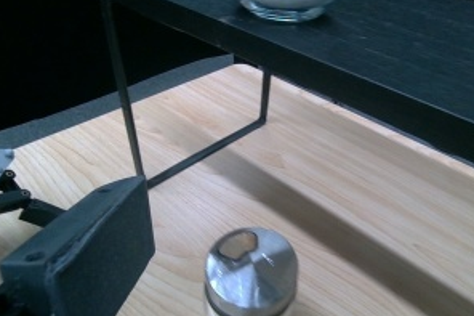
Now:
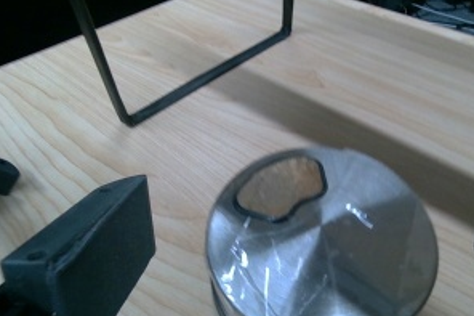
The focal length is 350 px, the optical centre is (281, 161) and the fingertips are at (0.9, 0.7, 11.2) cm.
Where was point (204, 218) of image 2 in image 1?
[196, 257]
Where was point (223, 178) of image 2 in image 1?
[208, 230]
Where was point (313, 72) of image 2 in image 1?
[277, 155]
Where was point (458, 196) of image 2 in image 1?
[361, 251]
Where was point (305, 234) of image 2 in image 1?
[245, 266]
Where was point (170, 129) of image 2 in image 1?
[174, 192]
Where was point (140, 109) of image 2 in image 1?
[153, 177]
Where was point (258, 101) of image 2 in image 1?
[237, 176]
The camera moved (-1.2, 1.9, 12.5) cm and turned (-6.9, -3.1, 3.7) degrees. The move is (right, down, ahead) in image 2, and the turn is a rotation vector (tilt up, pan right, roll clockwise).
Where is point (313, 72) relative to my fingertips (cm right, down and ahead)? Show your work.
Same point in image 1: (277, 155)
Lens distortion: small
Without the rotation = (277, 155) rotated by (6.9, 3.1, -3.7) degrees = (294, 112)
Shift in y = 112 - 72 = 40 px
Pixels from centre = 112 - 161 = -49 px
Depth = (focal length · move down - pixels from centre · move ahead) / shift = (350 · 1.9 - (-49) · 12.5) / 40 = (665 - (-612.5)) / 40 = 1277.5 / 40 = 31.9 cm
Right of the camera = (x - centre x) · depth / focal length = (313 - 281) · 31.9 / 350 = 2.9 cm
Down from the camera = (y - centre y) · depth / focal length = (72 - 161) · 31.9 / 350 = -8.1 cm
From the fingertips = (right, down, depth) - fingertips = (2.9, -8.1, 31.9) - (0.9, 0.7, 11.2) = (2.0, -8.8, 20.7) cm
Between the fingers? no
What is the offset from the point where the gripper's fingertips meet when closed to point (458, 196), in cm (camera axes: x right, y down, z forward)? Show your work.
Same point in image 1: (361, 251)
Lens distortion: small
Without the rotation = (361, 251) rotated by (6.9, 3.1, -3.7) degrees = (383, 202)
Shift in x = 383 - 458 = -75 px
Pixels from centre = 383 - 281 = 102 px
Depth = (focal length · move right - pixels from centre · move ahead) / shift = (350 · (-1.2) - 102 · 12.5) / (-75) = (-420 - 1275) / (-75) = -1695 / (-75) = 22.6 cm
Right of the camera = (x - centre x) · depth / focal length = (458 - 281) · 22.6 / 350 = 11.4 cm
Down from the camera = (y - centre y) · depth / focal length = (196 - 161) · 22.6 / 350 = 2.3 cm
From the fingertips = (right, down, depth) - fingertips = (11.4, 2.3, 22.6) - (0.9, 0.7, 11.2) = (10.5, 1.6, 11.4) cm
Between the fingers? no
